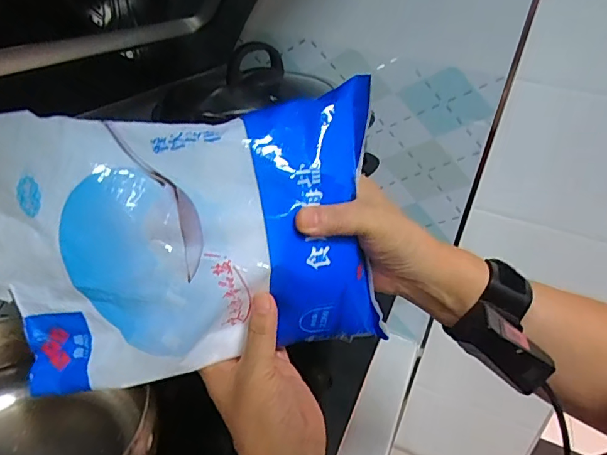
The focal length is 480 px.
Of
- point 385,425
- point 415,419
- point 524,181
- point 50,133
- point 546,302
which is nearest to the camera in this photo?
point 50,133

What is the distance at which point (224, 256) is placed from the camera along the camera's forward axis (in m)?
0.322

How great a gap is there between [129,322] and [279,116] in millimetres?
183

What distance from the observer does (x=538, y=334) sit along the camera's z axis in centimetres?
36.2

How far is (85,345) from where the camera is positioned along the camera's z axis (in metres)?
0.355

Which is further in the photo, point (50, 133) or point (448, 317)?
point (448, 317)

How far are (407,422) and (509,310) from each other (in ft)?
4.056

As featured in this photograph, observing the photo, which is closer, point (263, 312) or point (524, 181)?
point (263, 312)

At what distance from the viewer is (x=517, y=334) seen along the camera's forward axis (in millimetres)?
330

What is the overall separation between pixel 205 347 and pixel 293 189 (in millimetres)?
130

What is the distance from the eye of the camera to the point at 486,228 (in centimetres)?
116.4

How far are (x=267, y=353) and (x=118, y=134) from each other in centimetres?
18.4

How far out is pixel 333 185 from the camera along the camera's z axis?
338 mm

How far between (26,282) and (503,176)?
40.14 inches

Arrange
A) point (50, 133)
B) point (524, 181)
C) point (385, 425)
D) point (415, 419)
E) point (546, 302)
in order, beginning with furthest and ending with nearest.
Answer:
point (415, 419) > point (524, 181) > point (385, 425) > point (546, 302) > point (50, 133)

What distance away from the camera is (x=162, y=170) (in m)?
0.326

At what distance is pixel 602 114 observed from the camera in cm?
102.6

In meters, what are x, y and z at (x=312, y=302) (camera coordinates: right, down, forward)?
(0.006, 0.055, 0.353)

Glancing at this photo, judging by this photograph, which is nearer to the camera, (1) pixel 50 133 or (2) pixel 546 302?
(1) pixel 50 133

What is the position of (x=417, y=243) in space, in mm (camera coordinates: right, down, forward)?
(83, 12, 350)

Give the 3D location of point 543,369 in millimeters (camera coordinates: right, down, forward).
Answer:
(162, 96, 333)

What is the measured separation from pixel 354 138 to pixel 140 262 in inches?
6.89

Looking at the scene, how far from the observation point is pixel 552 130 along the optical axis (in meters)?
1.028
